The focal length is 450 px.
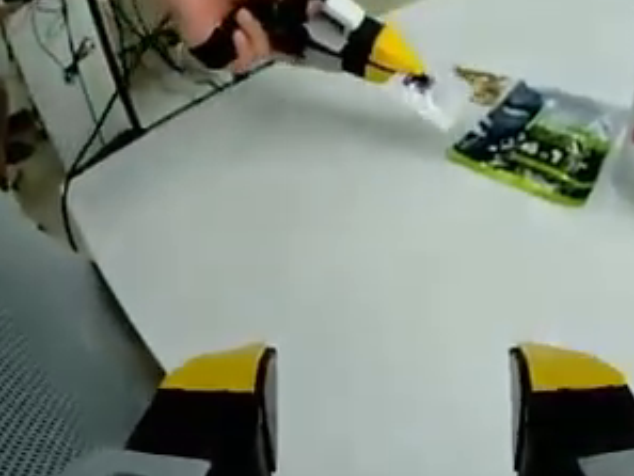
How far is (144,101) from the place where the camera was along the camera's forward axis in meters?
1.957

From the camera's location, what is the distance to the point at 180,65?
6.718 feet

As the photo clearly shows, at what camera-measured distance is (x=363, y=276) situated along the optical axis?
0.280 metres

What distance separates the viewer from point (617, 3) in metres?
0.548

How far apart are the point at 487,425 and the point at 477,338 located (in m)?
0.053

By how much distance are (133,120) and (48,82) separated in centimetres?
38.0

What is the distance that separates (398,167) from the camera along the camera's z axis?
0.346 metres

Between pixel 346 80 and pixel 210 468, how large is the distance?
44.5 cm

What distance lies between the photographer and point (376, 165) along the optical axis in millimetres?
353

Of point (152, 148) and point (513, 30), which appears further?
point (513, 30)

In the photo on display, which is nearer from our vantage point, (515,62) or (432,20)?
(515,62)

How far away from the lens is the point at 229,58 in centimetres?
33.3

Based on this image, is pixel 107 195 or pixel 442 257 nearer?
pixel 442 257

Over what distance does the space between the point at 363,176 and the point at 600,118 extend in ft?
0.761

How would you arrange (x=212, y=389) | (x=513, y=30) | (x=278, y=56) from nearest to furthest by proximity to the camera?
(x=212, y=389) → (x=278, y=56) → (x=513, y=30)

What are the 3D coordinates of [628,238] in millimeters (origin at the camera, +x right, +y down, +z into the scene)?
(213, 9, 261)

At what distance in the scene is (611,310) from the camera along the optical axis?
22.8 cm

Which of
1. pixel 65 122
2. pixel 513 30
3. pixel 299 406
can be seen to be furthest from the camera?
pixel 65 122

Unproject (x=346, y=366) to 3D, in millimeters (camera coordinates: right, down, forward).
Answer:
(14, 70, 240)

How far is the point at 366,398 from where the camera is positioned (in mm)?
226

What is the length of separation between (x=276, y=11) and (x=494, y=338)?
0.281 meters

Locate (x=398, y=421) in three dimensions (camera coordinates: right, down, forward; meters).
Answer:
(0.037, 0.094, 0.213)

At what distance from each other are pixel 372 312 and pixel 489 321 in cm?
6.8
